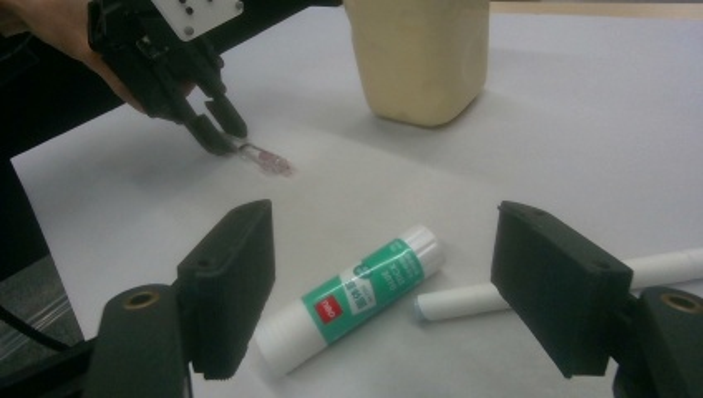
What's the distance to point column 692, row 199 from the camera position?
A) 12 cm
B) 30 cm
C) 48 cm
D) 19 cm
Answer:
D)
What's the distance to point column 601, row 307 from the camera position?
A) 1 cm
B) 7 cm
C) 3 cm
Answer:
B)
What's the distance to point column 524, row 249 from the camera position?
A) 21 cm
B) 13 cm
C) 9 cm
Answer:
C)
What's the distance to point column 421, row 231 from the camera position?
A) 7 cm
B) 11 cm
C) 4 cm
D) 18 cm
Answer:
D)
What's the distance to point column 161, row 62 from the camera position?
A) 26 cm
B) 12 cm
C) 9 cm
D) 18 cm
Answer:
A)
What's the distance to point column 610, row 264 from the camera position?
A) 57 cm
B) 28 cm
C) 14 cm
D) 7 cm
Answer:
D)
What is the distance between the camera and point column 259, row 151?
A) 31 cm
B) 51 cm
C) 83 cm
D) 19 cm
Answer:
A)
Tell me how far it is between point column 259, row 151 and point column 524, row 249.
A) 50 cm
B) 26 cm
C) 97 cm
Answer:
B)
